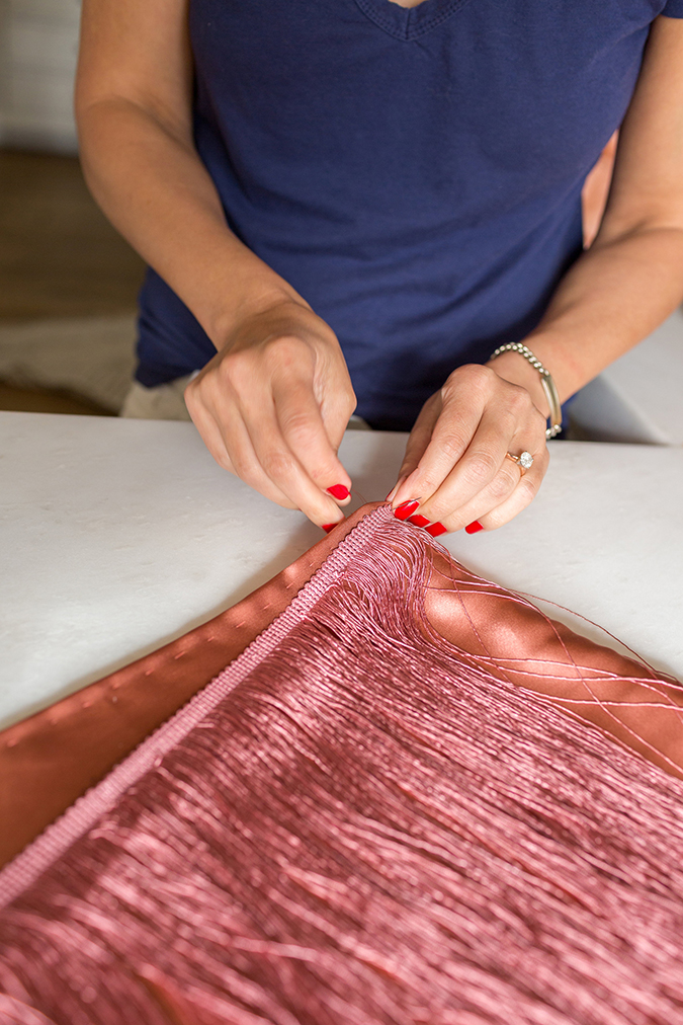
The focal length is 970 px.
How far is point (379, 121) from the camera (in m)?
0.569
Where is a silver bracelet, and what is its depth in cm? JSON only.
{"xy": [543, 381], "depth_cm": 56.2}
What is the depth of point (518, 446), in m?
0.496
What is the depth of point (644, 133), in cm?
61.0
